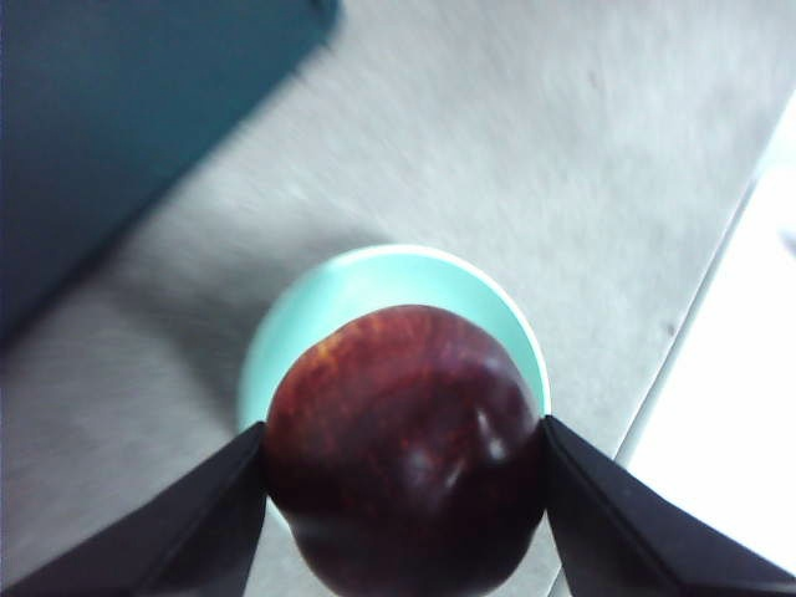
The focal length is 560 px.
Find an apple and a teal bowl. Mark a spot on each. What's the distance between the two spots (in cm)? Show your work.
Apple: at (402, 440), depth ≈ 9.7 cm
Teal bowl: at (363, 280), depth ≈ 24.3 cm
Offset in the image plane ≈ 3.7 cm
Depth offset = 24.3 − 9.7 = 14.6 cm
Straight-line distance = √(offset in the image plane² + depth offset²) = √(3.7² + 14.6²) = 15.1 cm
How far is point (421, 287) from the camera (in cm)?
25.1
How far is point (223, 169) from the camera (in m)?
0.270
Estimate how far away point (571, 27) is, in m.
0.359
